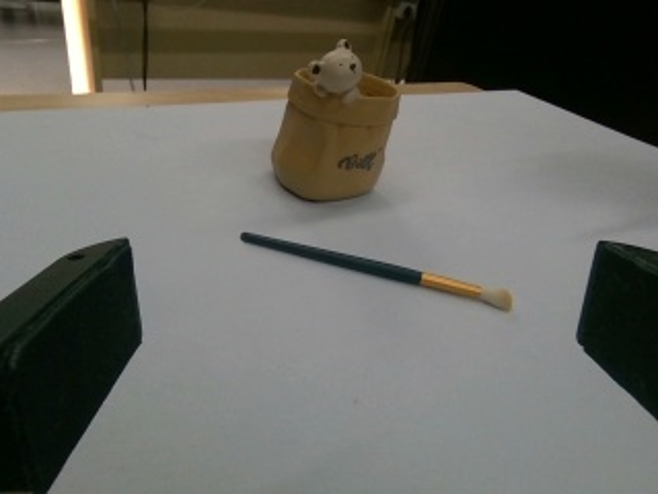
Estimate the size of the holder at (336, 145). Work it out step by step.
True size ≈ 9.8 cm
Opposite edges: (316, 200), (357, 53)
Size in pixels = √((357 − 316)² + (200 − 53)²) = 153 px
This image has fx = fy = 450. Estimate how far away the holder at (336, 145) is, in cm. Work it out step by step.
Distance = focal length × true size / size in pixels = 450 × 9.8 / 153 = 28.8 cm
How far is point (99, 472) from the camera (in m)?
0.15
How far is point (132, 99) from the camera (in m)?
0.47
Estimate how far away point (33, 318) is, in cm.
6.4
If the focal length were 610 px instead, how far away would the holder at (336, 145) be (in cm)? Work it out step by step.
Distance = focal length × true size / size in pixels = 610 × 9.8 / 153 = 39.1 cm
